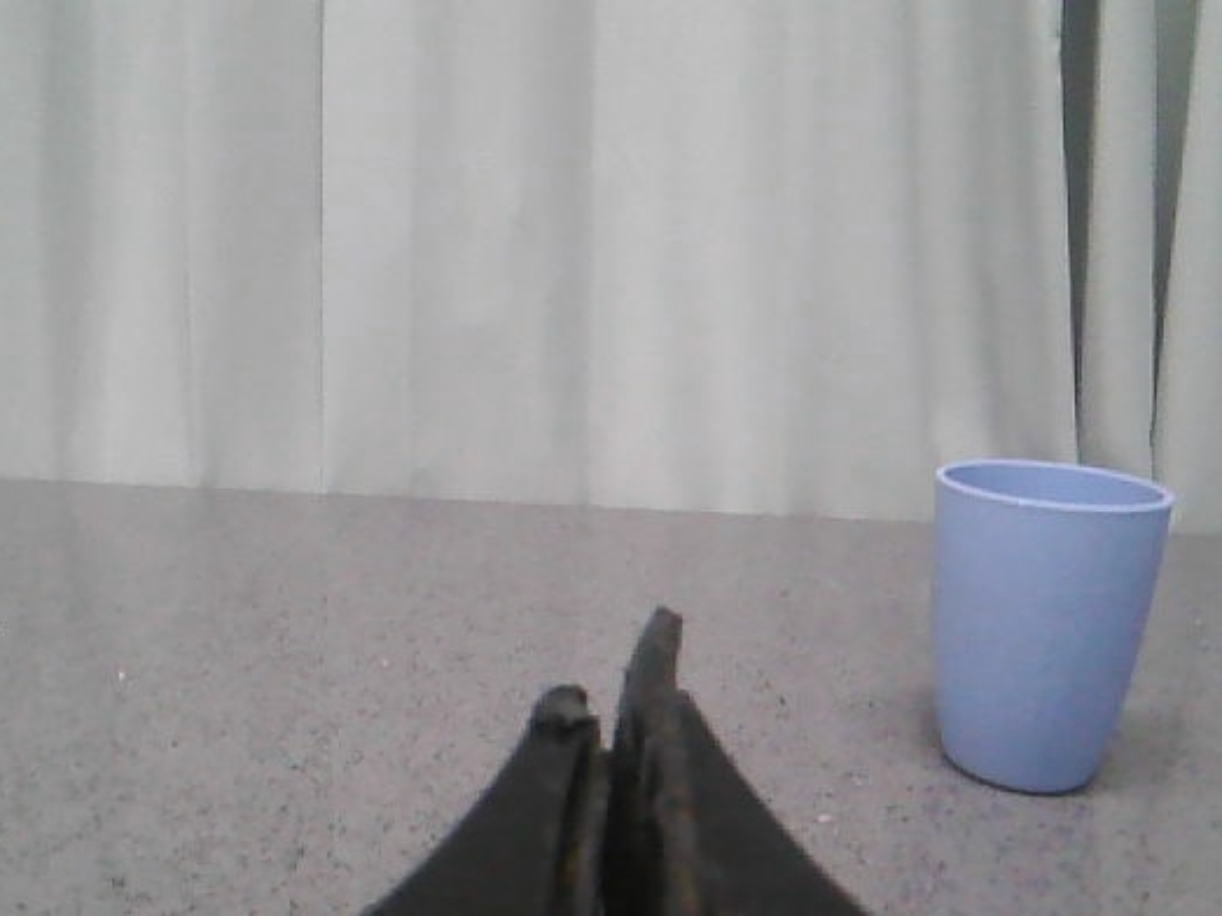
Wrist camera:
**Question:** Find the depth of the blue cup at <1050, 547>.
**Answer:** That's 37.5cm.

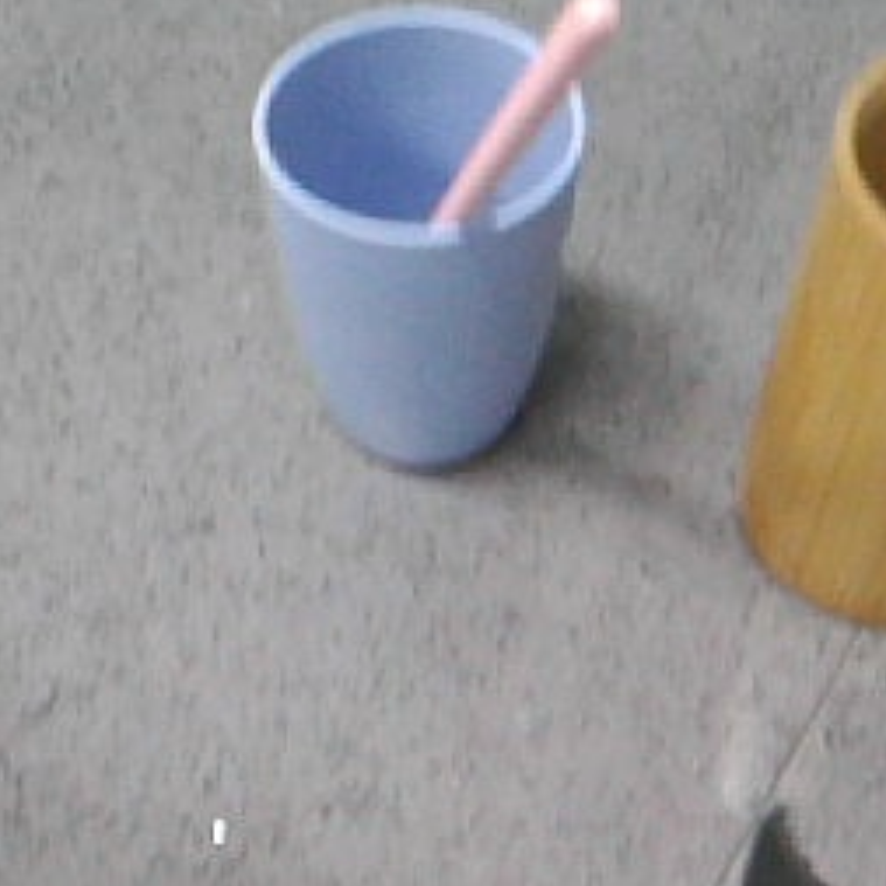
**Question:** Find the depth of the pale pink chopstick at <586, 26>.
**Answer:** That's 28.1cm.

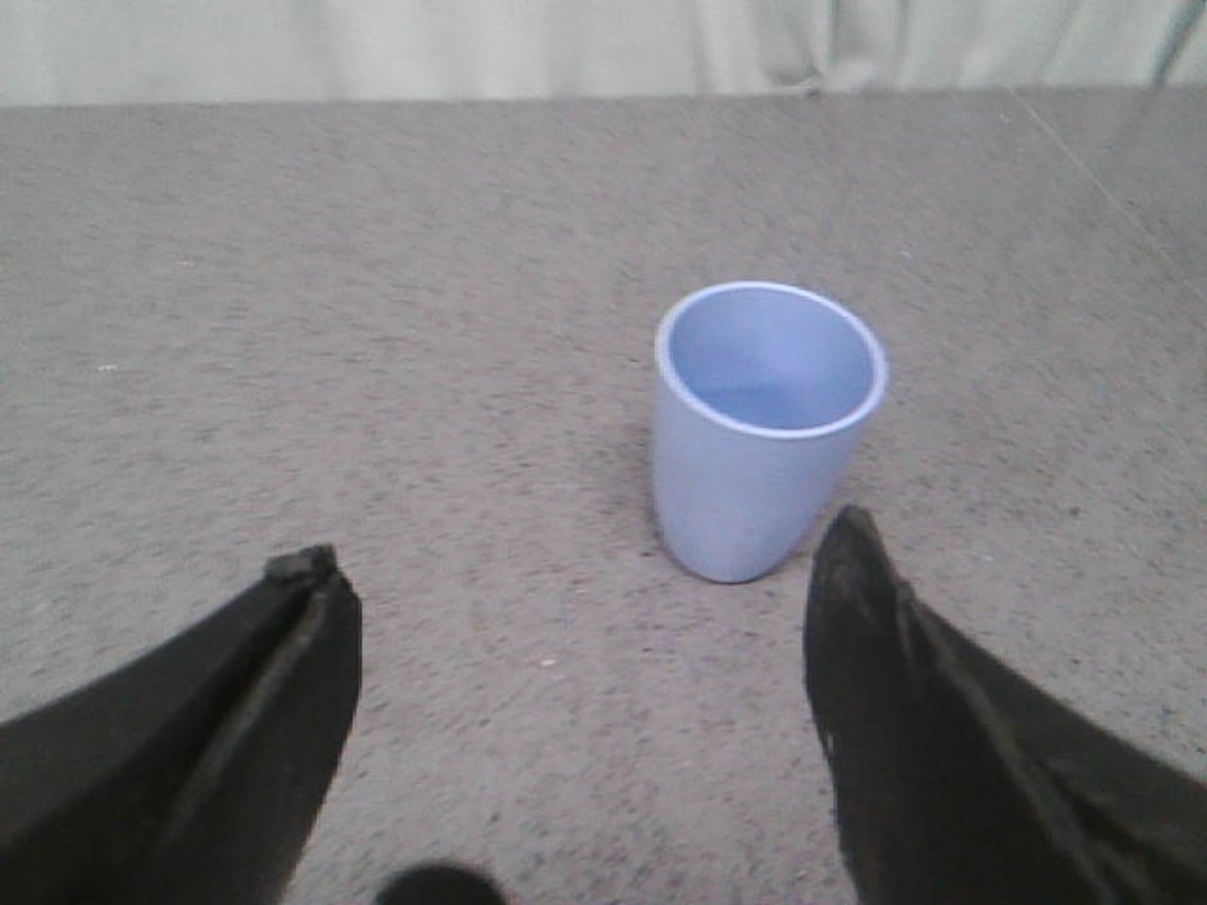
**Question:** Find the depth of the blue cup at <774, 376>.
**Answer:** That's 36.9cm.

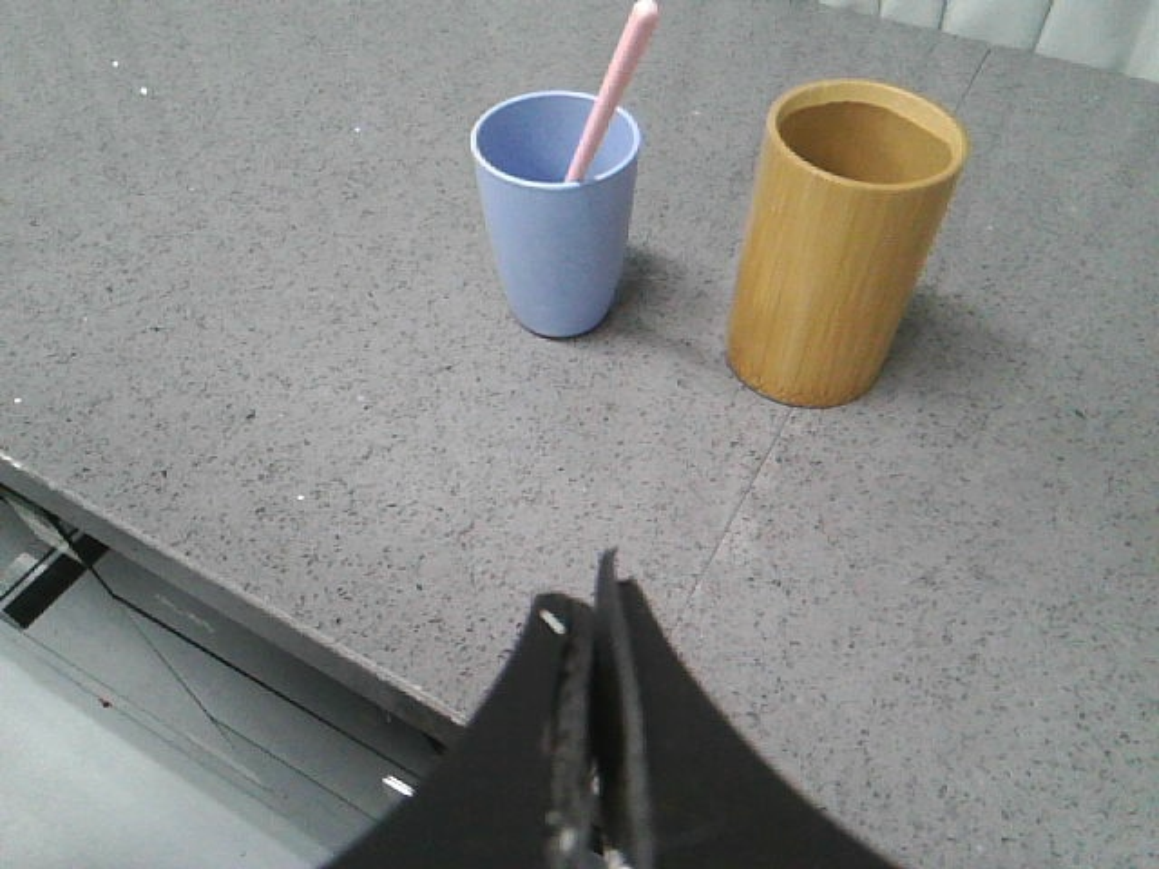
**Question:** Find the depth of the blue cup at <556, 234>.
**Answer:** That's 40.8cm.

